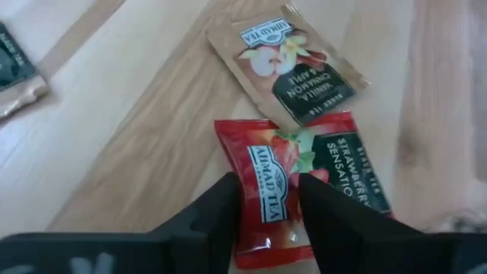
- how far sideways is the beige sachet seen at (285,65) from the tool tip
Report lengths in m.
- Right: 0.013 m.
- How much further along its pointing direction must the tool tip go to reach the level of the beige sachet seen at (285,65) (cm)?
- Around 5.0 cm.
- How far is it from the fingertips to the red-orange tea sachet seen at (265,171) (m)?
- Around 0.011 m.
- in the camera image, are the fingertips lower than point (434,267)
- No.
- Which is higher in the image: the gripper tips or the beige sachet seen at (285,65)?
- The beige sachet seen at (285,65).
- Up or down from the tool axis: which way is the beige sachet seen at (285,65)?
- Up.
